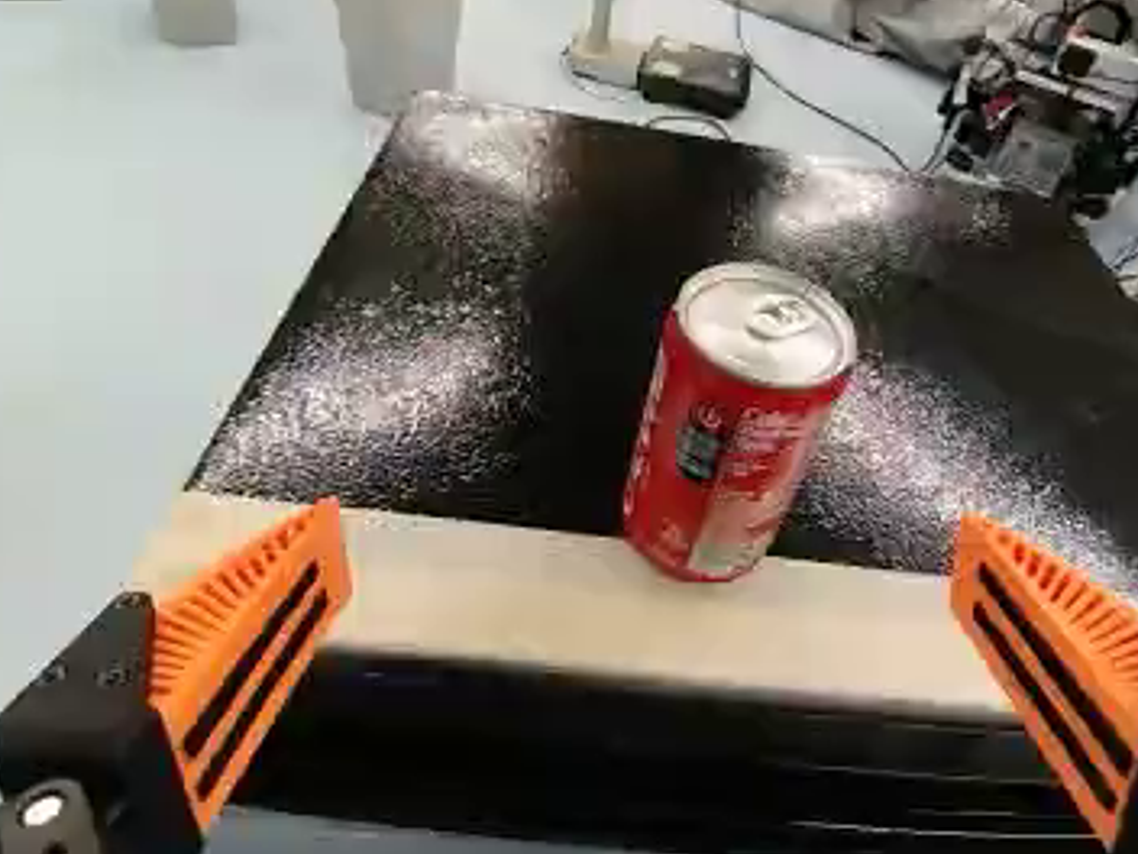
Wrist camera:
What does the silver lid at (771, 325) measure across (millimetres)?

54

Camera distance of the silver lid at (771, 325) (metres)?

0.237

